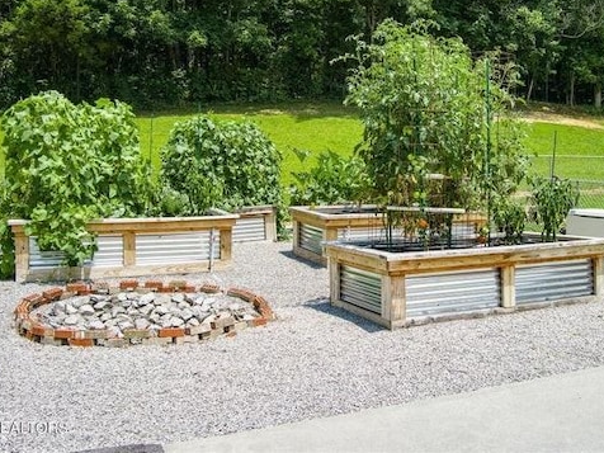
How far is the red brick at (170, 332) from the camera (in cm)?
509.8
